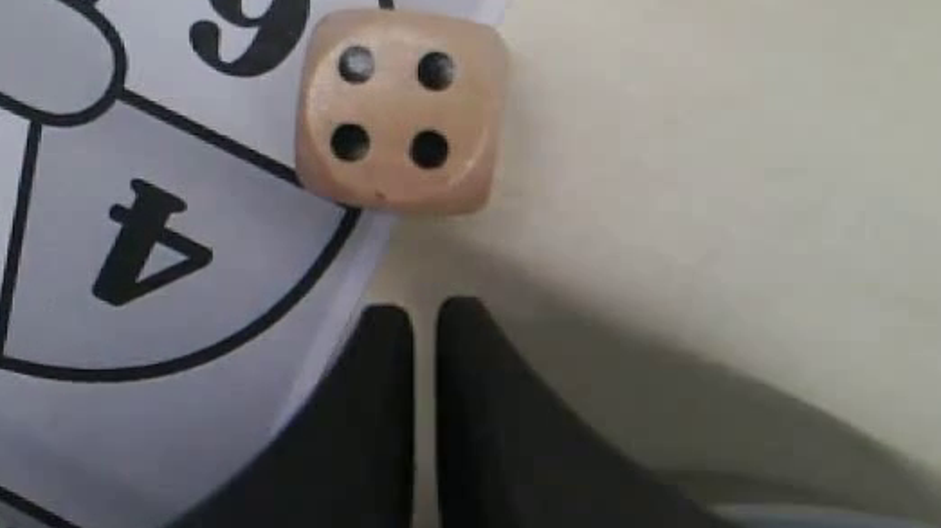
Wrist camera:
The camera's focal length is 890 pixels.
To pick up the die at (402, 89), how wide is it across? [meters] Looks like 0.029 meters.
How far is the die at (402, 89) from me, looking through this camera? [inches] That's 5.0 inches.
